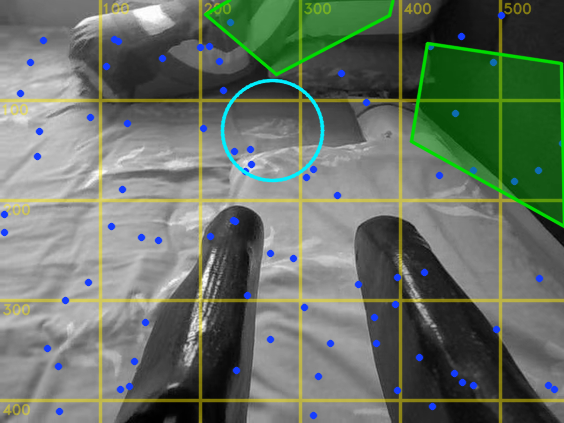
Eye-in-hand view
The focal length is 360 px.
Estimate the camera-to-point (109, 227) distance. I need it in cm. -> approximately 55.6 cm
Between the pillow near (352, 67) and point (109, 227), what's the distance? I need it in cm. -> approximately 63.9 cm
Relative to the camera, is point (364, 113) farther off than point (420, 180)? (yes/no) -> yes
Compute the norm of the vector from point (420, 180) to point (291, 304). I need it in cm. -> approximately 26.6 cm
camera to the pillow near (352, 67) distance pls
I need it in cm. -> approximately 83.7 cm
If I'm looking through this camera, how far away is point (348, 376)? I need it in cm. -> approximately 29.6 cm
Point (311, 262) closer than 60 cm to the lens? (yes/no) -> yes
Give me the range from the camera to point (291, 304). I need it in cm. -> approximately 35.0 cm
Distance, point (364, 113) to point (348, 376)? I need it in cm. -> approximately 63.6 cm
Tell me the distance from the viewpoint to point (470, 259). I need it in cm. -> approximately 38.2 cm
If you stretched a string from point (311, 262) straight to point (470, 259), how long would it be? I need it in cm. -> approximately 17.3 cm
